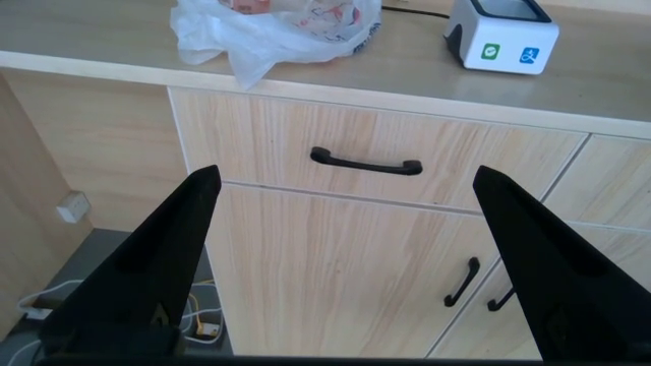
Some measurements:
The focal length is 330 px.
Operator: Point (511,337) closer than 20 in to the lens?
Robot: No
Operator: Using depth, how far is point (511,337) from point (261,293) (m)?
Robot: Approximately 0.495 m
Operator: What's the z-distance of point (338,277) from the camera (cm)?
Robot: Approximately 58.7 cm
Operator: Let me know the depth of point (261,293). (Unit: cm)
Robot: Approximately 64.6 cm
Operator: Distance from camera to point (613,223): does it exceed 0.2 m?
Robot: Yes
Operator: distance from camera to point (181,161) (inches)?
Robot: Approximately 41.9 in
